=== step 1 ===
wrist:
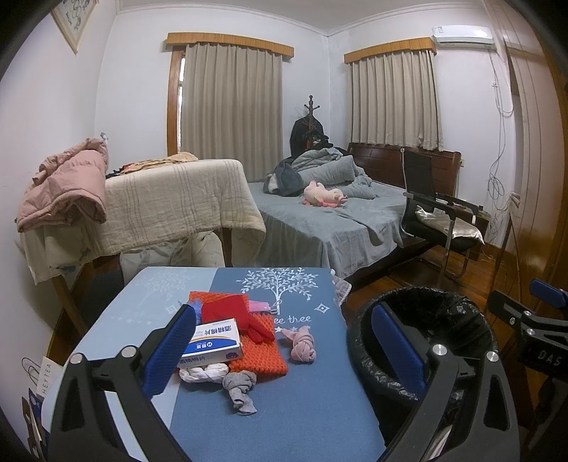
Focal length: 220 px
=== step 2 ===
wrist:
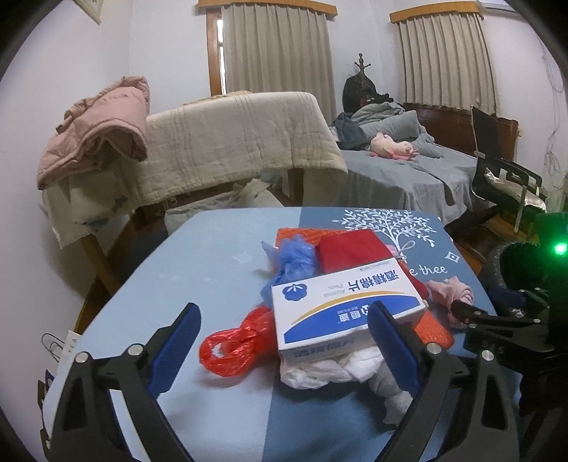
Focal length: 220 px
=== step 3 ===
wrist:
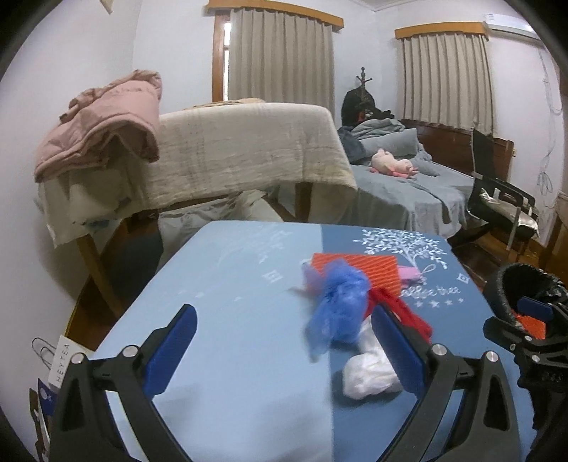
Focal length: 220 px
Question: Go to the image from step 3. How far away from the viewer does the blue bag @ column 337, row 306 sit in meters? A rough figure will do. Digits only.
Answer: 0.21

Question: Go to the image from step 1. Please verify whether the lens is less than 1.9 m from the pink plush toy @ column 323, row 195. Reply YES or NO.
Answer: YES

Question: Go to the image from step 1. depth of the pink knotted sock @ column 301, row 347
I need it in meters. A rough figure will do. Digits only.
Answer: 0.33

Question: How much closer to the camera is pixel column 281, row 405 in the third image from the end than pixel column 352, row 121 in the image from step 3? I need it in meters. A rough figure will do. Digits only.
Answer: 2.41

